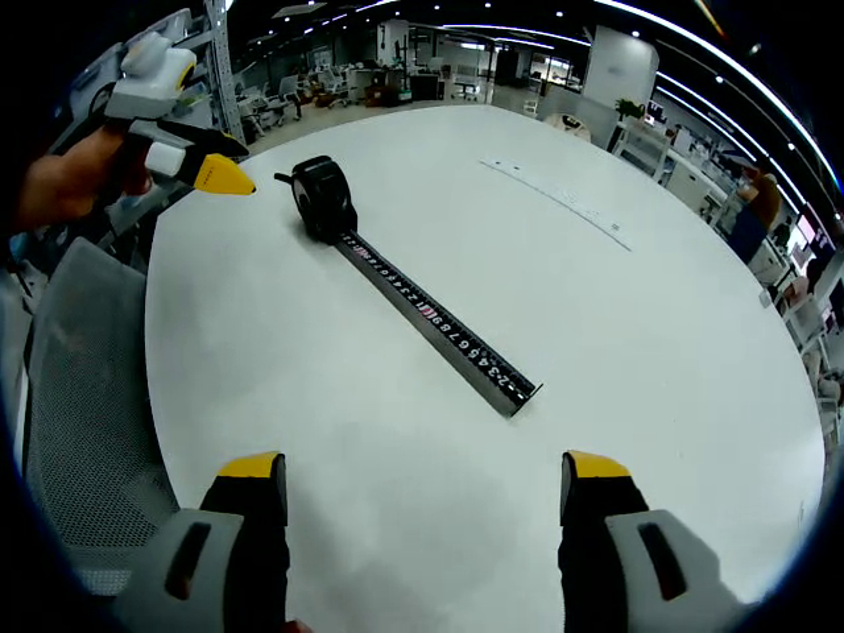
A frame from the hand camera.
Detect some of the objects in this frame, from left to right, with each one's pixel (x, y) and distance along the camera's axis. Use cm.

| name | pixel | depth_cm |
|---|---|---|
| black tape measure | [321, 190] | 23.7 |
| white ruler | [609, 227] | 34.8 |

